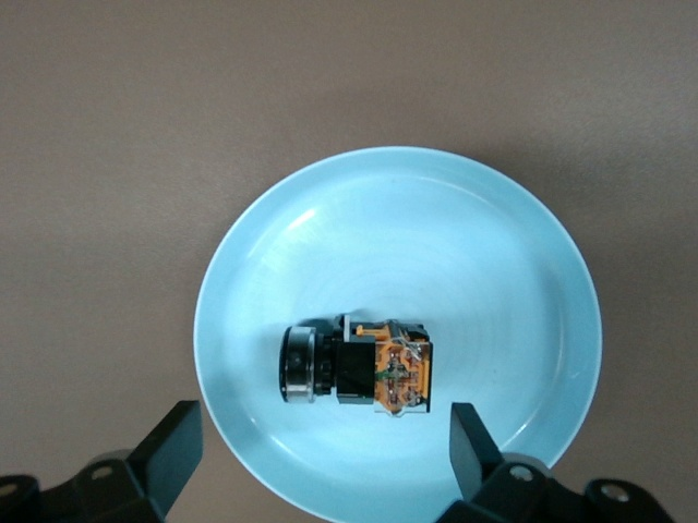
Does the ray from the fingers go within 1 centimetre of the orange switch at pixel column 360, row 367? Return a boolean. Answer: False
The plate at pixel column 436, row 241: how do the jaws need to move on all three axes to get there? Use a full sentence. Answer: The hand-frame displacement from the fingertips to the plate at pixel column 436, row 241 is 4.9 centimetres right, 7.1 centimetres up and 3.7 centimetres forward.
Given the gripper's current pointing direction, how far ahead of the fingertips is the orange switch at pixel column 360, row 367? Use a full sentence. Answer: Moving straight along its axis, the tool tip reaches the level of the orange switch at pixel column 360, row 367 after 1.7 centimetres.
